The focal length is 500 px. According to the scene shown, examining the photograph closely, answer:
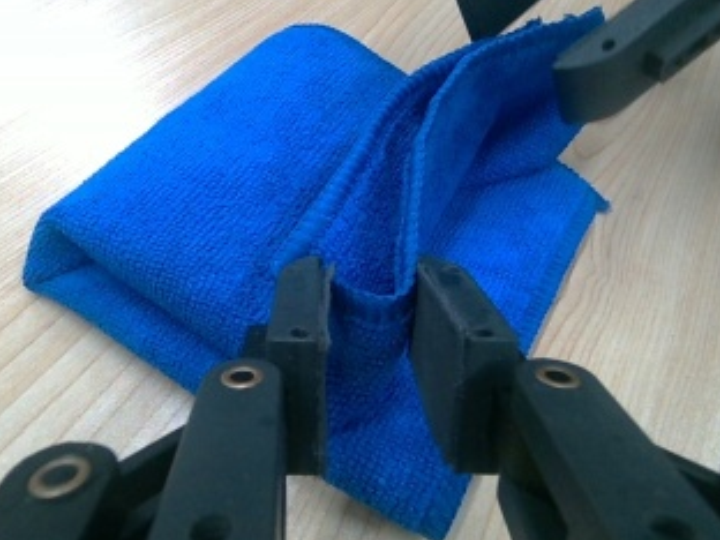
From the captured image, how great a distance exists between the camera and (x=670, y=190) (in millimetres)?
208

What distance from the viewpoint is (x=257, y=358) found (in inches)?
2.83

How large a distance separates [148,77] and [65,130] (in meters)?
0.047

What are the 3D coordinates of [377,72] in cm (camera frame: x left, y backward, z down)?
(-0.6, -19.5, -7.7)

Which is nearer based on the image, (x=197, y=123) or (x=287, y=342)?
(x=287, y=342)

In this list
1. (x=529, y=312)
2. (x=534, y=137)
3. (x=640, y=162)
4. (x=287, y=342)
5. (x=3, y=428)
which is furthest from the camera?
(x=640, y=162)

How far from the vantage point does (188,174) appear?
150mm

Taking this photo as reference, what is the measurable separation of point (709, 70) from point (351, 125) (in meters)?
0.205

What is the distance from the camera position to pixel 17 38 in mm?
226

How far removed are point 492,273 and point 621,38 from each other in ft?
0.237

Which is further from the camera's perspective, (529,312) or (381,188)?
(529,312)

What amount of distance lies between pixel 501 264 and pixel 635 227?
0.063m

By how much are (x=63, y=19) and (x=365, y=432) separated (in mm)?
260

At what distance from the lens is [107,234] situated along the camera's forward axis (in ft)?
0.433

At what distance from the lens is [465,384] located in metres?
0.073

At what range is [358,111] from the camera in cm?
18.0

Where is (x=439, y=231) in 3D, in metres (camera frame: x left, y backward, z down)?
(-0.026, -0.173, -0.013)

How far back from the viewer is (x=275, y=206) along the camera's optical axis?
0.489 feet

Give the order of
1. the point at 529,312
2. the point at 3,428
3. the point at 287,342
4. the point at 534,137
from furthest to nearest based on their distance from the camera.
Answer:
the point at 534,137 → the point at 529,312 → the point at 3,428 → the point at 287,342

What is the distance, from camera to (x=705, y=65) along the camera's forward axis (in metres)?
0.268

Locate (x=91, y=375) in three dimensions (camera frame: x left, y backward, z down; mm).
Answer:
(76, -135, 30)

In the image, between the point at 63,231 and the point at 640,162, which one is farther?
the point at 640,162

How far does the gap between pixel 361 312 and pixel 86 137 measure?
0.160 meters
